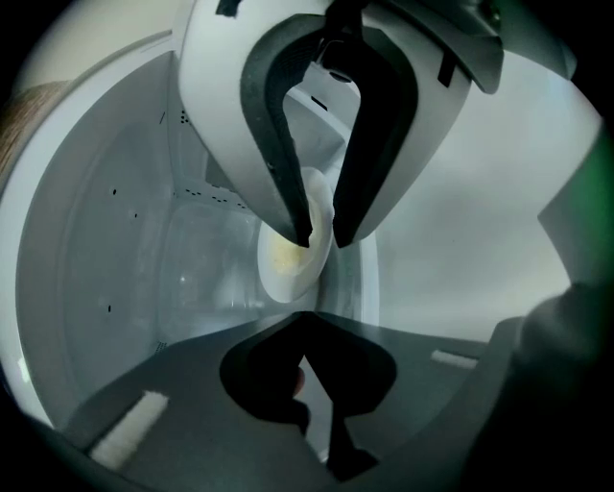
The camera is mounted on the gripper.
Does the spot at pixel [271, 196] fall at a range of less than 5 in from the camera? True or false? true
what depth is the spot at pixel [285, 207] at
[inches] ~2.7 in
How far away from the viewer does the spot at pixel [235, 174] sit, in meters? ~0.054 m
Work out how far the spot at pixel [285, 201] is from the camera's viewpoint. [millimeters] ~66 mm
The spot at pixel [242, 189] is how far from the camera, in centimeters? ~6.1 cm
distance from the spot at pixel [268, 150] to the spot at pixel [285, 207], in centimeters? ~2.7 cm
